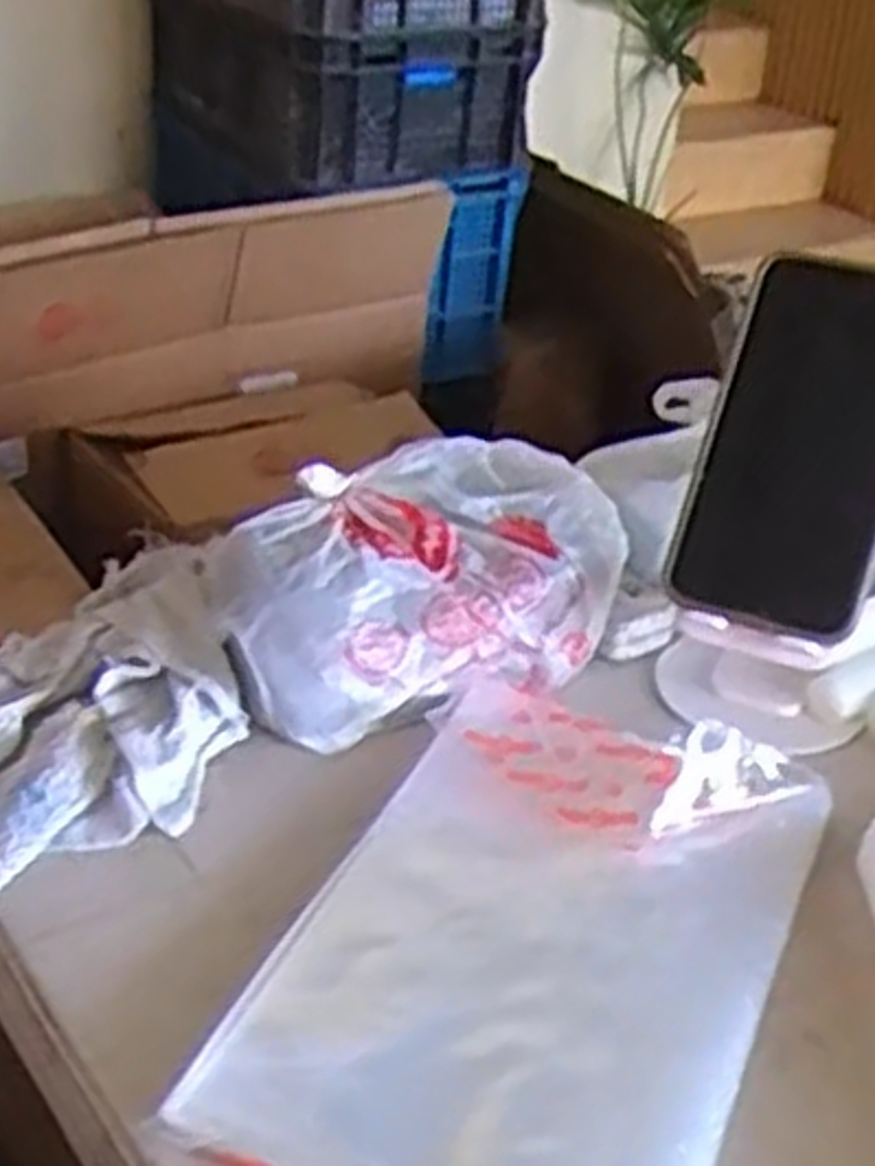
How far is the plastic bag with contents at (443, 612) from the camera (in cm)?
64.2
